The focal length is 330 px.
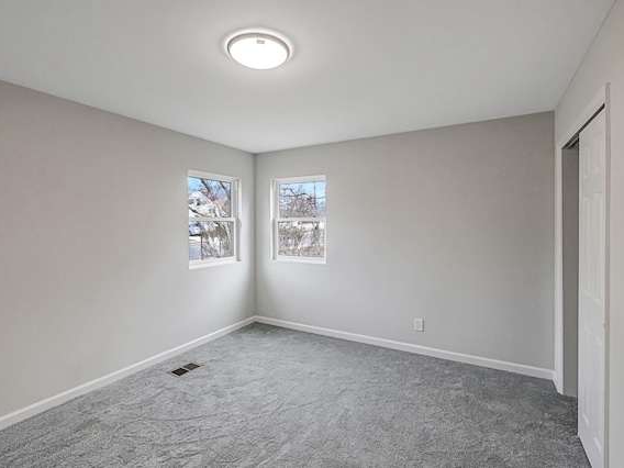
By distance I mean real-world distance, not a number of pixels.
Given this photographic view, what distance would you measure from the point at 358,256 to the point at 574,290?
81.8 inches

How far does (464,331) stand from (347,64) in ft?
9.30

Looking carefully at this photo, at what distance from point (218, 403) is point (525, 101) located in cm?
356

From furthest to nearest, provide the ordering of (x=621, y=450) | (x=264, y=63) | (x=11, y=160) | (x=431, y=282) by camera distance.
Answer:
(x=431, y=282) → (x=11, y=160) → (x=264, y=63) → (x=621, y=450)

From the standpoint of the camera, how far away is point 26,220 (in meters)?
2.52

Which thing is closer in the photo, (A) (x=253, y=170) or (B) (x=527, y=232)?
(B) (x=527, y=232)

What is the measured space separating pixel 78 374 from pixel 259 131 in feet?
9.31

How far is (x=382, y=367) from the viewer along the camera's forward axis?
11.0ft

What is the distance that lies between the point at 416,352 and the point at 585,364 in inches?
67.6

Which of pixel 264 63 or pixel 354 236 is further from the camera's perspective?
pixel 354 236

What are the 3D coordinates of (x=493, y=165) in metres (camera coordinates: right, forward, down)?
(1.79, 3.28, -0.68)

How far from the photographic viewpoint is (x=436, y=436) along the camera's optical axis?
2.25 meters

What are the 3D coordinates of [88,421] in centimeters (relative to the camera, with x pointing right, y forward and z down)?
(-164, 244, 137)

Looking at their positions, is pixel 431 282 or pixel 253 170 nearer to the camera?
pixel 431 282

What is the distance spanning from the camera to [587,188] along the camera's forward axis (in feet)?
7.09

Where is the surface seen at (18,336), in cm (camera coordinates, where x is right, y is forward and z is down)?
(-218, 247, 76)

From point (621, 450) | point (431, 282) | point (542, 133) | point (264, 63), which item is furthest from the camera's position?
point (431, 282)

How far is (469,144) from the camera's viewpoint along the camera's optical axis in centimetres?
339

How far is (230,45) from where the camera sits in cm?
190

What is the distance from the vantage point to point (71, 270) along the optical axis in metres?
2.78

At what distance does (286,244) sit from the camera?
4.77m

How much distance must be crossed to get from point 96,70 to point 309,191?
2.75m

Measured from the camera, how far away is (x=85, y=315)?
9.43ft
